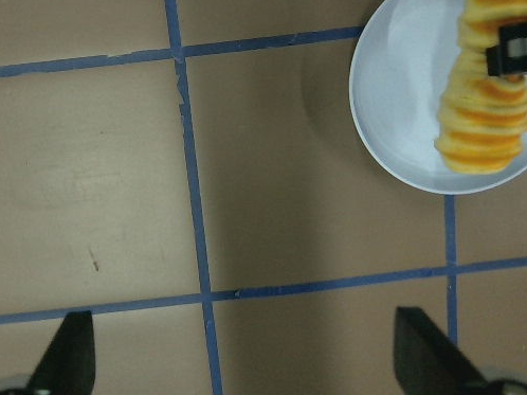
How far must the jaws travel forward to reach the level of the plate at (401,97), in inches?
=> 11.8 in
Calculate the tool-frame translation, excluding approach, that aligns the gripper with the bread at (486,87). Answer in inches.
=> 7.5 in right, 3.0 in up
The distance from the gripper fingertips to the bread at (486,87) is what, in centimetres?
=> 28.8 cm
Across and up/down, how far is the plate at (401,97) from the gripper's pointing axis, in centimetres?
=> 16.7 cm right, 6.5 cm up
